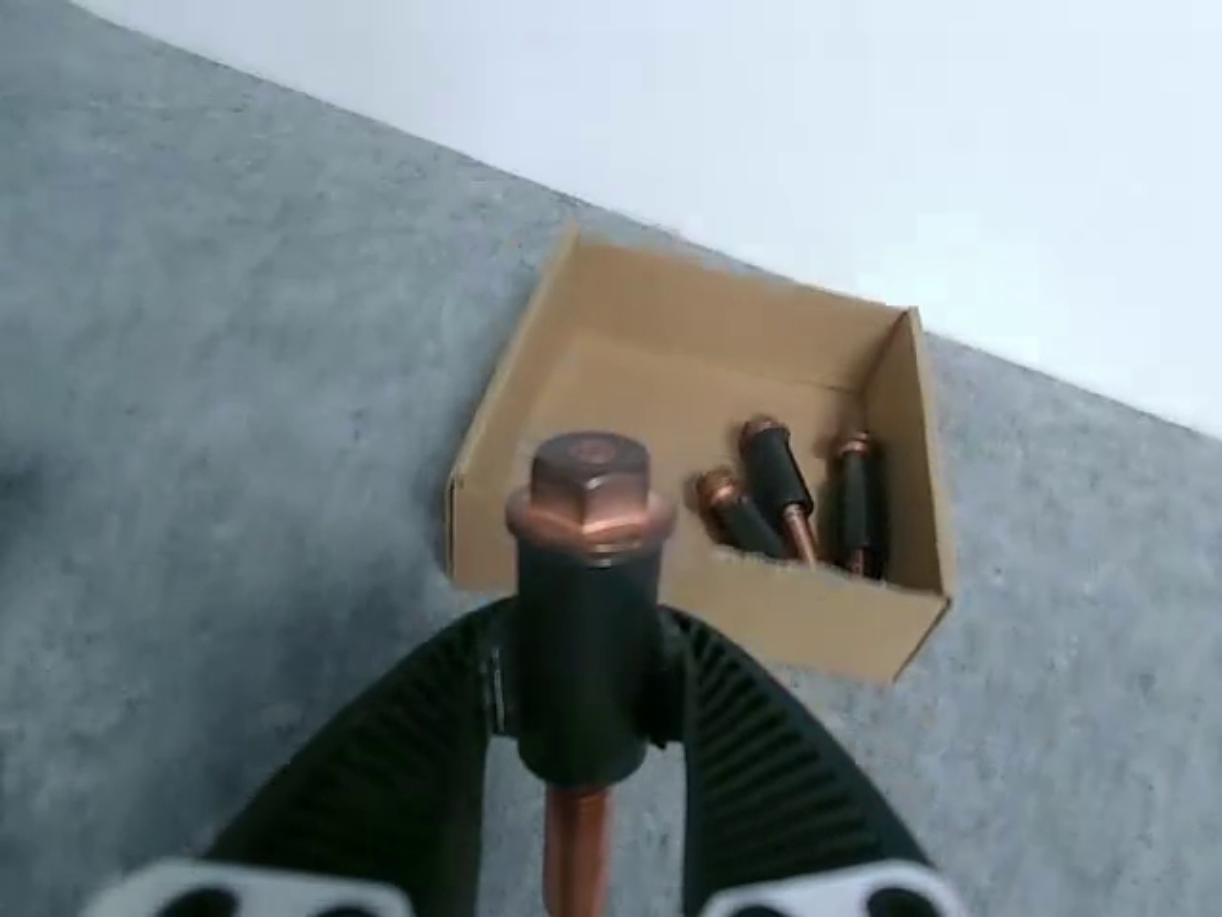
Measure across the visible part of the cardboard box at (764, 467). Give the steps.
Real span ≈ 15.0 cm
Edges: (481, 403), (944, 509)
Apparent span = √((944 − 481)² + (509 − 403)²) = 475 px
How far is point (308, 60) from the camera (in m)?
0.508
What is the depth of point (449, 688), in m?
0.102
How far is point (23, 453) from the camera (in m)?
0.295
